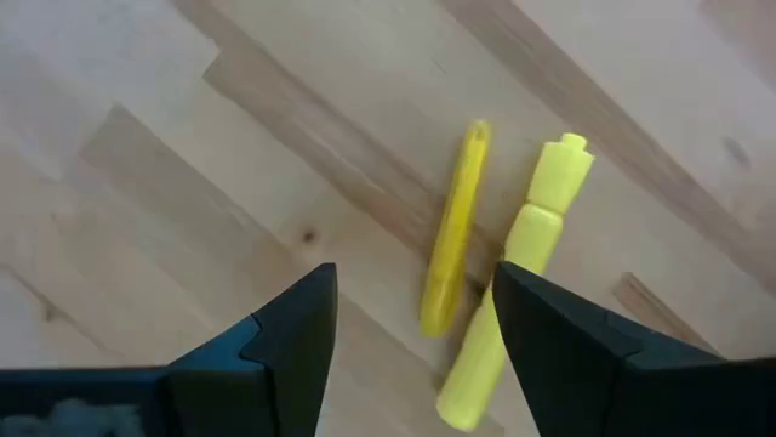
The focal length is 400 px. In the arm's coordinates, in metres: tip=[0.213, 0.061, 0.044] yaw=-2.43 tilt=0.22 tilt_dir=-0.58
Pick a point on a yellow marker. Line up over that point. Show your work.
Yellow marker: at (445, 267)
Where the gripper would land: (419, 239)
Error right in the picture ≈ 0.011 m
Error up in the picture ≈ -0.010 m
Picture right, in the arm's axes = (cos(yaw), sin(yaw)) = (cos(-2.43), sin(-2.43)) = (-0.757, -0.653)
Picture up, in the arm's axes = (-sin(yaw), cos(yaw)) = (0.653, -0.757)
Move = error right × picture right + error up × picture up = 0.011 × (-0.757, -0.653) + (-0.010) × (0.653, -0.757) = (-0.015, 0.000) m
New position = tip + move = (0.213, 0.061) + (-0.015, 0.000) = (0.198, 0.061) m
Distance to move = √((-0.015)² + 0.000²) = 0.015 m
Lined up before the move (within 0.02 m)? 0.015 < 0.02, so yes
